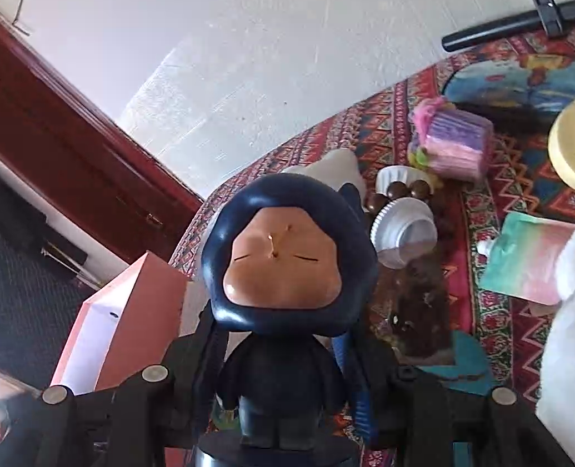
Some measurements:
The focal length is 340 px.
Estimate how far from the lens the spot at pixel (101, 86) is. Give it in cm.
Depth: 79.3 centimeters.
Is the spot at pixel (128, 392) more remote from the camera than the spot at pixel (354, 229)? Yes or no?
no
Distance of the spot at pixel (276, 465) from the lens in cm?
The depth is 7.1 centimeters.
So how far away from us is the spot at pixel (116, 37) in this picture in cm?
About 65.0 centimeters.
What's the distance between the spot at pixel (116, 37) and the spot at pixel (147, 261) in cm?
That's roughly 60.9 centimeters.
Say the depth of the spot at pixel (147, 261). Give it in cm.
Looks like 40.1 centimeters.
